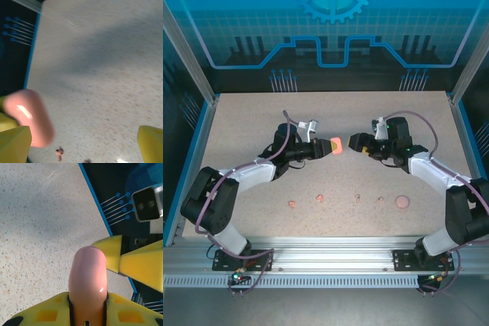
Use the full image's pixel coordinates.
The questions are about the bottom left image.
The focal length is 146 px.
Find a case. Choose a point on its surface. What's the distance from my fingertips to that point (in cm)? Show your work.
Where the fingertips would meet: at (88, 301), depth ≈ 9.3 cm
Case: at (87, 278), depth ≈ 7.2 cm
Ahead = object depth − fingertip depth = 7.2 − 9.3 = -2.1 cm
Right of the fingertips ≈ -0.1 cm
Down from the fingertips ≈ -1.9 cm
Total distance = √(ahead² + right² + down²) = √((-2.1)² + (-0.1)² + (-1.9)²) = 2.8 cm
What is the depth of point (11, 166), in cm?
30.7
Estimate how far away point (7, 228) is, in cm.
25.1
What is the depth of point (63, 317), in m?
0.062
